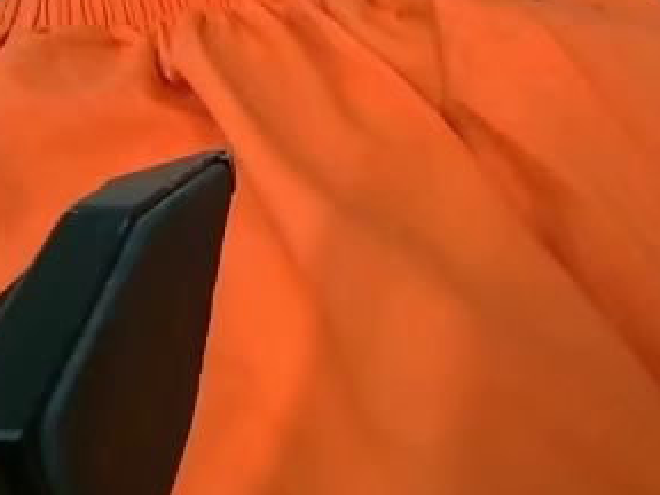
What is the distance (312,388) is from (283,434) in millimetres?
11

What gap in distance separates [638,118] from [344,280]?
70 millimetres

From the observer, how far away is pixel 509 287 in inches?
6.68

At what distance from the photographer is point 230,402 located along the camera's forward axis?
193mm

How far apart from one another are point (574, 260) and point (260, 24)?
0.373 ft

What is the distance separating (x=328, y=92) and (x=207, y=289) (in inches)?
4.98

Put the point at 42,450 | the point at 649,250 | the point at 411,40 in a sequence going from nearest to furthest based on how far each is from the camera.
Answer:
the point at 42,450
the point at 649,250
the point at 411,40

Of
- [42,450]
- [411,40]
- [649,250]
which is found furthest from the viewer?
[411,40]

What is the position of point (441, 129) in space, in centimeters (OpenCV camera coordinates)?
(2.5, -2.6, 19.9)

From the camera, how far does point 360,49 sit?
22.4 centimetres

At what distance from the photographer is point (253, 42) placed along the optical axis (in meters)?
0.236

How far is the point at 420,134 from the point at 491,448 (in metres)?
0.072

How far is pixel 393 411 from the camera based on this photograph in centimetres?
17.4

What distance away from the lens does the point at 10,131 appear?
0.241 meters

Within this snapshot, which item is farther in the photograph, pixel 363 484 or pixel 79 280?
pixel 363 484

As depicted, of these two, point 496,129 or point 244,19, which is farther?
point 244,19

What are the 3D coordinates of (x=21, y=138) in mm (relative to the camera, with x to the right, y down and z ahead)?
(-78, -28, 240)

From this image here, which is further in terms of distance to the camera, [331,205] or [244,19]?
[244,19]

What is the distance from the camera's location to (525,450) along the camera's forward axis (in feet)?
0.522

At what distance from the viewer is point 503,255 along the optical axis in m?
0.174

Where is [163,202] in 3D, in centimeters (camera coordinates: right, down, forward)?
(-1.5, -0.4, 8.8)

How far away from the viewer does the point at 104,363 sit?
0.240 ft

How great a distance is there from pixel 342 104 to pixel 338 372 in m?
0.067
